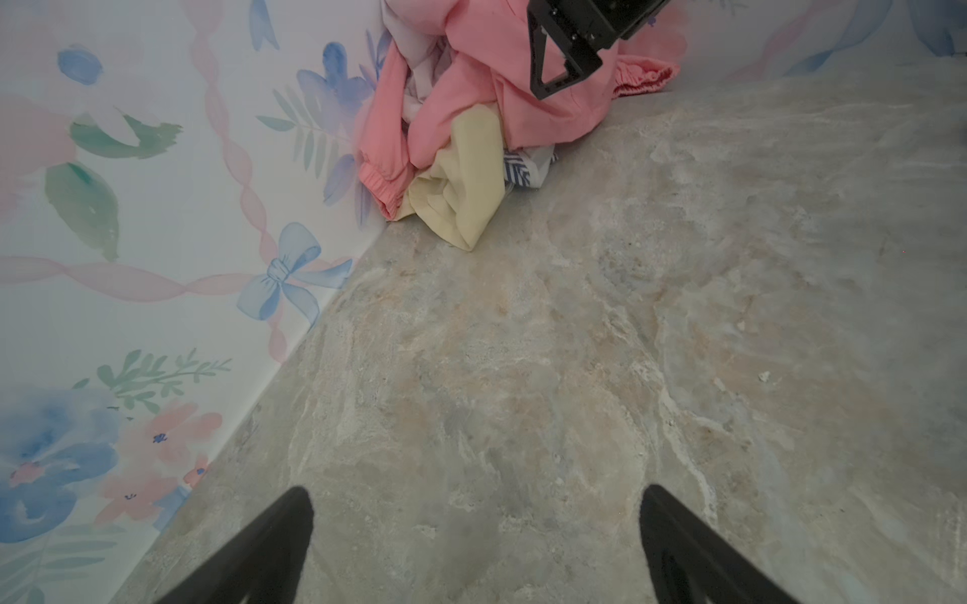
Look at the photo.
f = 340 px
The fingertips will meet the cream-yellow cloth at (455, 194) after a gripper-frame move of 2 centimeters left, 1 centimeter up and 42 centimeters forward.
